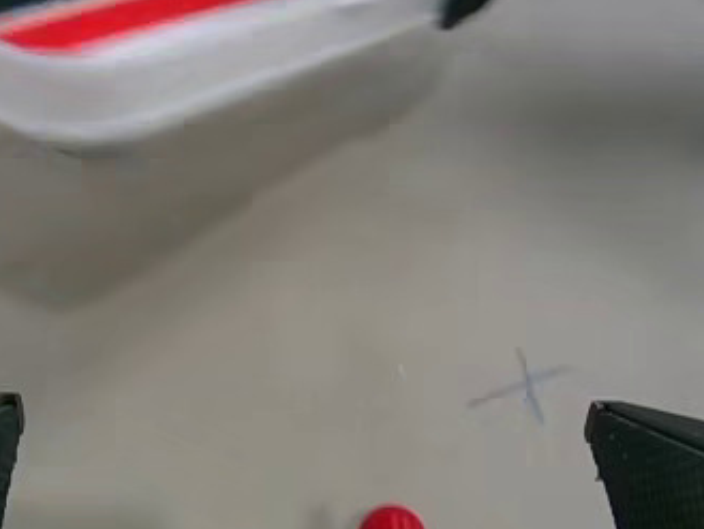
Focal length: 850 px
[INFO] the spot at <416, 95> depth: 337mm.
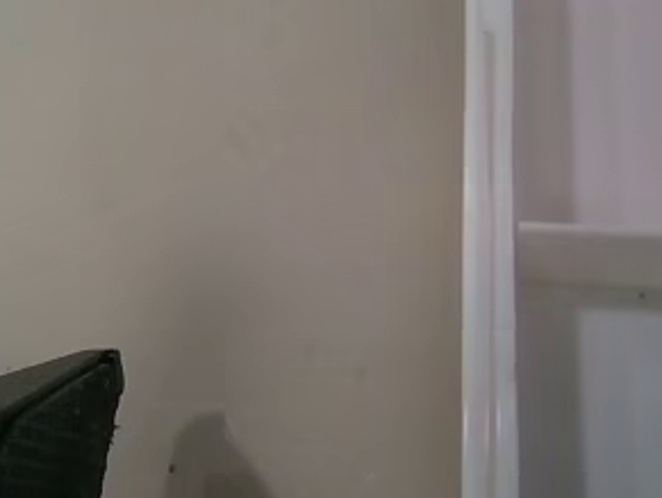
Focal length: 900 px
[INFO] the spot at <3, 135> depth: 128mm.
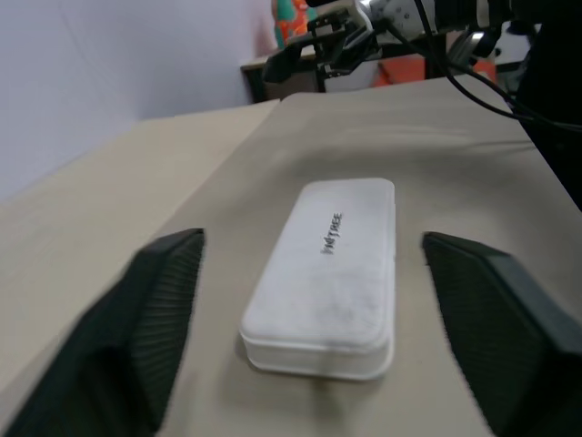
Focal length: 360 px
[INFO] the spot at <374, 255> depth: 239mm.
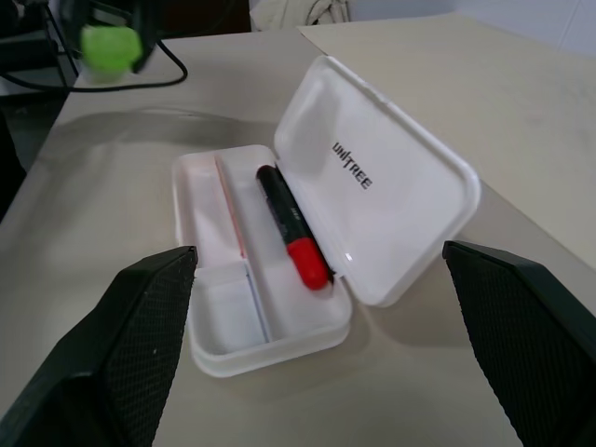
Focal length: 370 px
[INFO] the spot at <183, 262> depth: 92mm.
